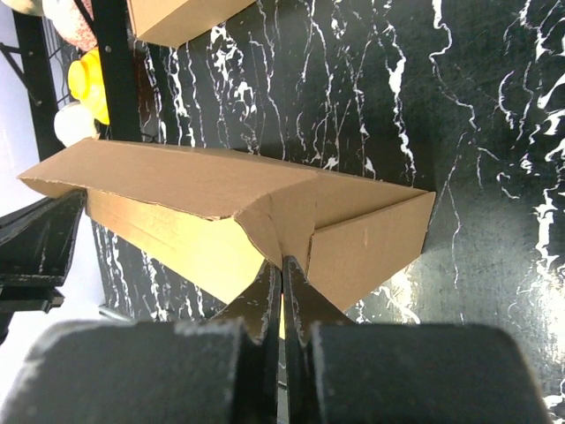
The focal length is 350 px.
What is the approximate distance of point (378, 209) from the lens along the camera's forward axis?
0.215 metres

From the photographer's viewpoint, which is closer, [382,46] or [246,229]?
[246,229]

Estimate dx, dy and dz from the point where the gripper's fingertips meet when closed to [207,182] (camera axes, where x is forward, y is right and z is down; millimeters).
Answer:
(8, -34, -35)

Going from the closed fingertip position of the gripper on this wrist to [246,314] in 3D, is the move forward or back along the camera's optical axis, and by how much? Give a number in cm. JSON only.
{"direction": "back", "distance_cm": 6.6}

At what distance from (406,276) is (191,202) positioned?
24.8 cm

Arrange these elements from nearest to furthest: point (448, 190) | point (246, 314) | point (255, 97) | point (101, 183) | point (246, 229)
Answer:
point (246, 314) < point (246, 229) < point (101, 183) < point (448, 190) < point (255, 97)

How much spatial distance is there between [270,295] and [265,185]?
57 millimetres

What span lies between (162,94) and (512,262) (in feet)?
1.622

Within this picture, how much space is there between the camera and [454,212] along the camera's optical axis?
29.0cm

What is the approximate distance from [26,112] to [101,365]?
87.5cm

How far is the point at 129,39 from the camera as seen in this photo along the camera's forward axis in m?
0.545

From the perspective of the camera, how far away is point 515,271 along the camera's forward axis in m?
0.269

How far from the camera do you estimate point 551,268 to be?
0.833 feet

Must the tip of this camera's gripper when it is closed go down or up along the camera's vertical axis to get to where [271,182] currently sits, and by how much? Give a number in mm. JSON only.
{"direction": "up", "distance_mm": 33}

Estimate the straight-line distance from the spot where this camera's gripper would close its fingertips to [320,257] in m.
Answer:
0.027

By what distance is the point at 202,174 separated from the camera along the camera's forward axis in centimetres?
16.8

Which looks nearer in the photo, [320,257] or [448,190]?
[320,257]

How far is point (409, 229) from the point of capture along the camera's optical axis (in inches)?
10.39

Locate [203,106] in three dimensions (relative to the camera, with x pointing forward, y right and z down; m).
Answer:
(0.466, -0.112, -0.148)

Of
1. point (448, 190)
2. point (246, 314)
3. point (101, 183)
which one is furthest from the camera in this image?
point (448, 190)

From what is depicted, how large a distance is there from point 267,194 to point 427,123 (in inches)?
8.40

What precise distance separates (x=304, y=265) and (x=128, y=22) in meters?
0.570

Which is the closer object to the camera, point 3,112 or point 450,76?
point 450,76

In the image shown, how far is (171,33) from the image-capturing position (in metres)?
0.429

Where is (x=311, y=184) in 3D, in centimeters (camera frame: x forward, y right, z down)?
(15.4, 1.1, -1.4)

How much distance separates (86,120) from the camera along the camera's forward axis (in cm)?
60.9

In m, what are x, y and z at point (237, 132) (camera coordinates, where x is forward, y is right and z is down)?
(0.433, -0.060, -0.105)
